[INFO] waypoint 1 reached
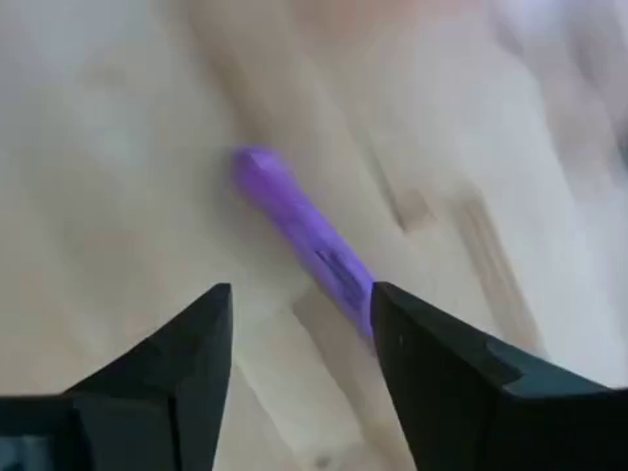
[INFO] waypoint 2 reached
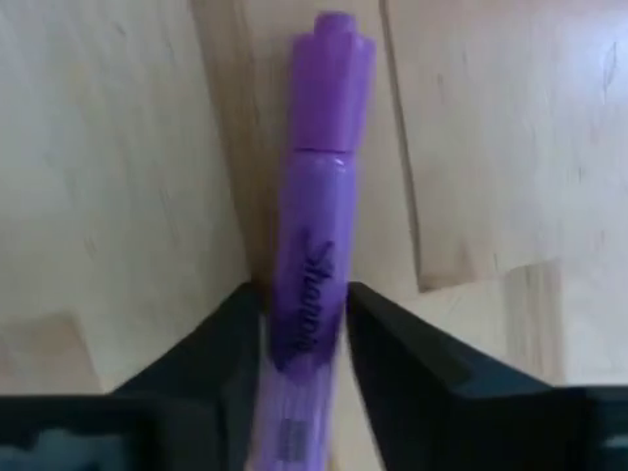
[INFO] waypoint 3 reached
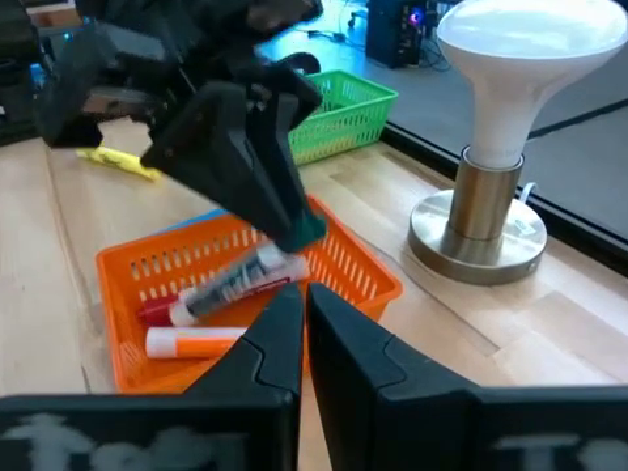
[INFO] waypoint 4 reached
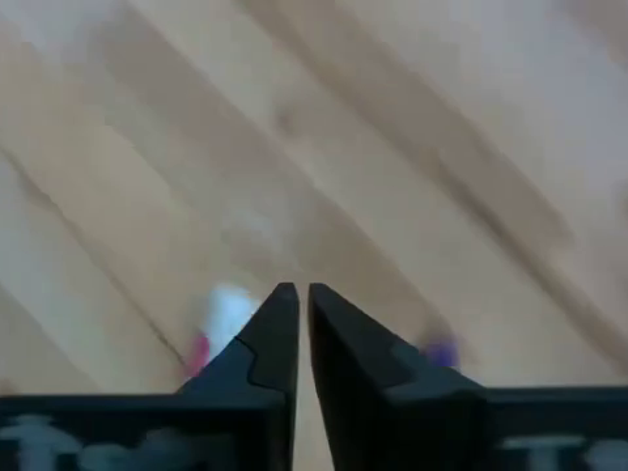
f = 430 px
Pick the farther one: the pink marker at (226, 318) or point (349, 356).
The pink marker at (226, 318).
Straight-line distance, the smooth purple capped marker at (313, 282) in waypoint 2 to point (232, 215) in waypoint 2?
1 inch.
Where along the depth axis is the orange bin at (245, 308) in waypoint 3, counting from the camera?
11 inches.
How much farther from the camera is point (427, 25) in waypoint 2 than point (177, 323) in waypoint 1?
1 inch.
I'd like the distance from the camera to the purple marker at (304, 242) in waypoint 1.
7 inches.
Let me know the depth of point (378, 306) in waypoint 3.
9 inches.
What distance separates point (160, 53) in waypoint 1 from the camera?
6 inches.
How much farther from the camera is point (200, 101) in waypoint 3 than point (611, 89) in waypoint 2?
2 inches.
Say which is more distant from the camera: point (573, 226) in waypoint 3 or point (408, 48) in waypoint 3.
Point (408, 48) in waypoint 3.
